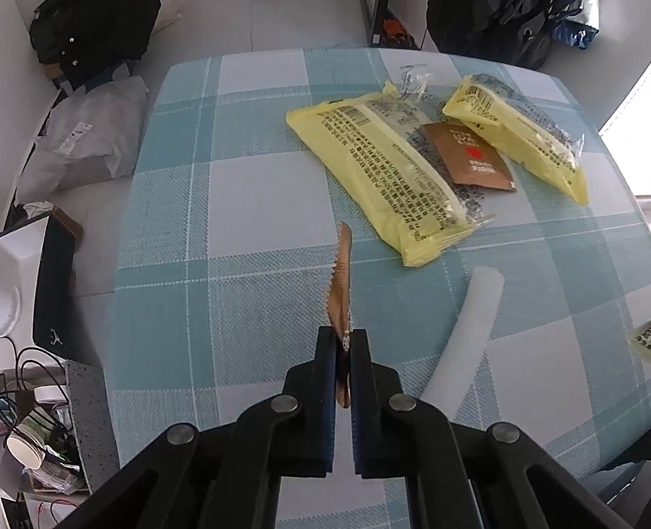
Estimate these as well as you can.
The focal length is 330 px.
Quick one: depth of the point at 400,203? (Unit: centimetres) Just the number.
17.3

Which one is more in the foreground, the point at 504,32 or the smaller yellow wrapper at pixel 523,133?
smaller yellow wrapper at pixel 523,133

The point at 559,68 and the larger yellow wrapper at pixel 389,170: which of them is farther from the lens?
point at 559,68

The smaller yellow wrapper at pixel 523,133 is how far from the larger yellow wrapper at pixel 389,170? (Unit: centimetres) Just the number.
12.5

